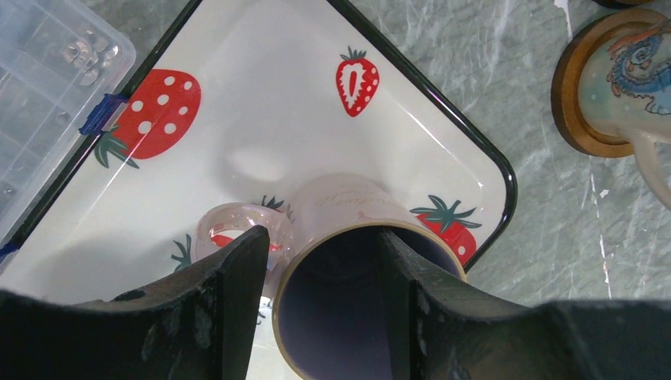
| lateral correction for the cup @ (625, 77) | right |
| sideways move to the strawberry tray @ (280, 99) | left 32 mm |
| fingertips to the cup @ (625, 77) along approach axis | 115 mm |
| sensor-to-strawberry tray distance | 232 mm |
